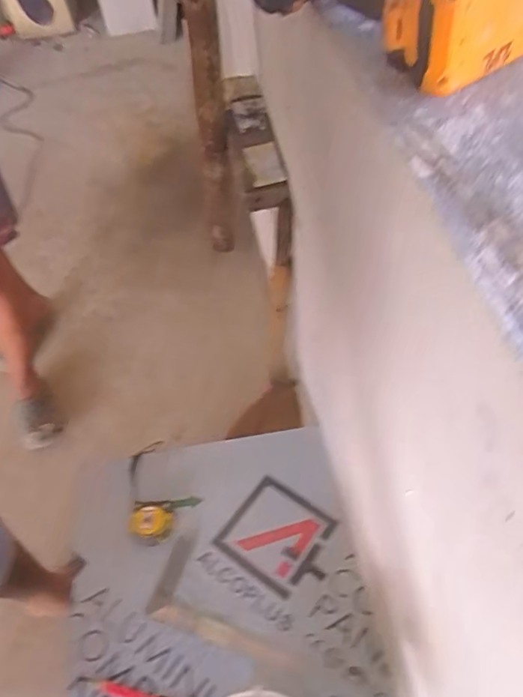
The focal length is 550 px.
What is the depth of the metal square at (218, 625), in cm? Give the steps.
Endpoints: (180, 536), (298, 670)
Actual size ≈ 26.6 cm
Apparent size = sqrt((298 - 180)^2 + (670 - 536)^2) = 179 px
Distance = focal length * actual size / apparent size = 550 * 26.6 / 179 = 81.7 cm
